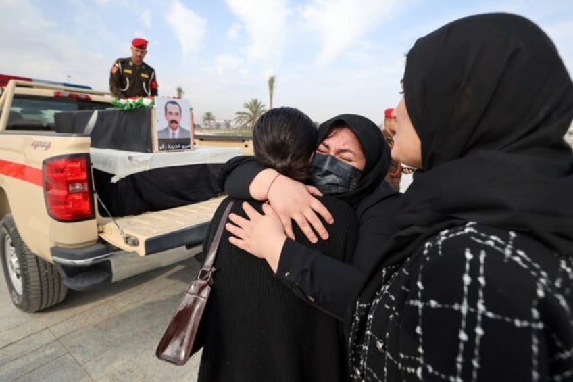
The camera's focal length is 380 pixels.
- camera to the black face mask at <333, 174> distance pls
A. 1.35 metres B. 0.75 metres C. 0.42 metres
- A
- Find the depth of the brown leather handbag at <190, 308>.
A. 0.87 metres B. 1.31 metres
- B
- How far into the scene is point <507, 295>, counting from the camera?
A. 0.41 metres B. 0.79 metres
- B
- Tell me the distance from the viewpoint to the portrait of a man at <173, 123>.
A. 3.54 metres B. 1.71 metres C. 7.36 metres
- A
- Which one's nearer, point <494, 64> or point <174, 186>?
A. point <494, 64> B. point <174, 186>
- A
- What is the depth value of point <538, 164>?
A. 1.28 metres B. 0.86 metres
- B
